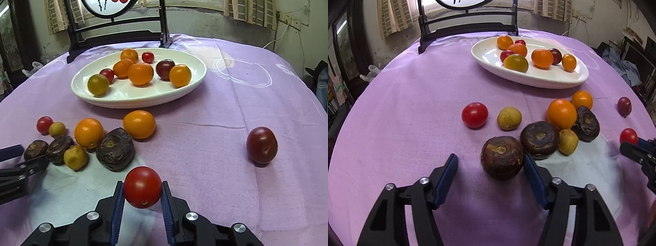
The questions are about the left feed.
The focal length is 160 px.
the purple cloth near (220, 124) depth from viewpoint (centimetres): 19.9
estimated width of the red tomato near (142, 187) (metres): 0.027
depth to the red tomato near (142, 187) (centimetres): 10.4
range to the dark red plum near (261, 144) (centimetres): 13.6
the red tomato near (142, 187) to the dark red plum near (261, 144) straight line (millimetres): 132
